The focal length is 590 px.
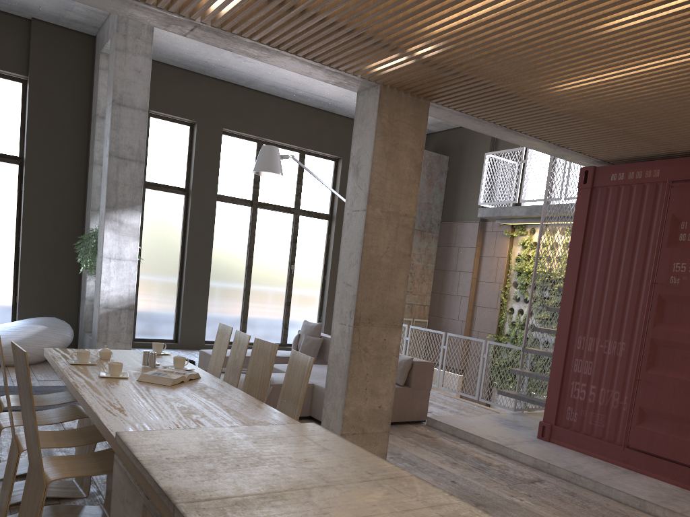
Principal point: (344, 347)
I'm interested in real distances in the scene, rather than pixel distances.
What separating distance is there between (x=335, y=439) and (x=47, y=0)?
28.6ft

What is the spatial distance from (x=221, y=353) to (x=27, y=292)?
6.15 m

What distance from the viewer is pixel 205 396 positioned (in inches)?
144

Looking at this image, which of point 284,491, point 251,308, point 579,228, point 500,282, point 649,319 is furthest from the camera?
point 251,308

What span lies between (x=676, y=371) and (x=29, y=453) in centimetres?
544

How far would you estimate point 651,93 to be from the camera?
4.27 m

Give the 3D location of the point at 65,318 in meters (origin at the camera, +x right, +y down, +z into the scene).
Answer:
(-4.71, -0.48, 9.95)

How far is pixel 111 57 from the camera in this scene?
8407 mm

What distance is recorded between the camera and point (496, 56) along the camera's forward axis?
3905 millimetres

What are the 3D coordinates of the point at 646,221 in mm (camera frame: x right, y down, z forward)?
(3023, -1267, 5924)

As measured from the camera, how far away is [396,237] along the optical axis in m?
5.03

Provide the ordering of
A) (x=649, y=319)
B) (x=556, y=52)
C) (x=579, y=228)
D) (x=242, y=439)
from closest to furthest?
(x=242, y=439), (x=556, y=52), (x=649, y=319), (x=579, y=228)

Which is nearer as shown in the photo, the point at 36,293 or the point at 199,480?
the point at 199,480

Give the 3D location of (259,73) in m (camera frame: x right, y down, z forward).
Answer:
(-1.51, -4.86, 10.47)

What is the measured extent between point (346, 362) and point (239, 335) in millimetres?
925

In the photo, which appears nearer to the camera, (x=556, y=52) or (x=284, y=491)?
(x=284, y=491)

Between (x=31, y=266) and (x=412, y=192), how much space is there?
7.22 metres

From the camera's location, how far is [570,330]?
662 cm

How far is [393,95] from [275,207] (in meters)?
7.67

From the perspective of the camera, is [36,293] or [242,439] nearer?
[242,439]

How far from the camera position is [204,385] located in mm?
3979

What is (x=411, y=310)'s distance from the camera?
41.8 ft

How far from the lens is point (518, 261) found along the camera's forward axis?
1139 centimetres
